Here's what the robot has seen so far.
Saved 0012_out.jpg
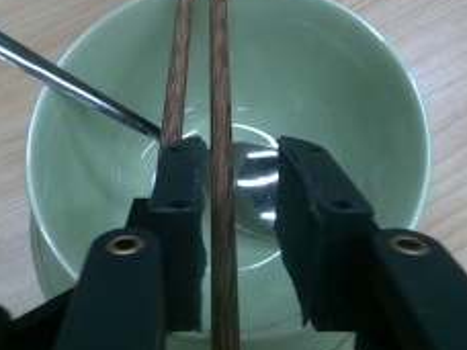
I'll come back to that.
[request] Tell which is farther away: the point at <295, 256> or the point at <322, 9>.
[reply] the point at <322, 9>
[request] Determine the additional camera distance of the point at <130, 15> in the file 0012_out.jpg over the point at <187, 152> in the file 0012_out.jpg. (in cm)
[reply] 5.3 cm
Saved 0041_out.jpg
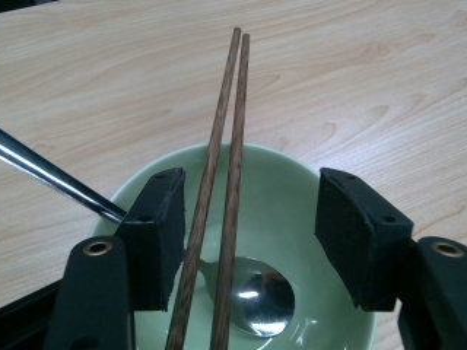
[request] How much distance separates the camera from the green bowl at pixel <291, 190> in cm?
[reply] 16.2 cm
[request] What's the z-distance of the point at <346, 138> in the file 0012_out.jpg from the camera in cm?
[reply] 17.0 cm
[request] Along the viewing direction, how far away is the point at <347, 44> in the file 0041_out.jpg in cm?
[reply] 29.5 cm
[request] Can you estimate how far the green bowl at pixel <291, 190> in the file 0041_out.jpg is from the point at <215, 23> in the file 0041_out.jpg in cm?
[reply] 21.1 cm
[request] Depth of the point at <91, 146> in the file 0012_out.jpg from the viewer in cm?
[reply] 16.1 cm
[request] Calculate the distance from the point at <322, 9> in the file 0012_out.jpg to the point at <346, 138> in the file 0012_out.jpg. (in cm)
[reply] 4.8 cm
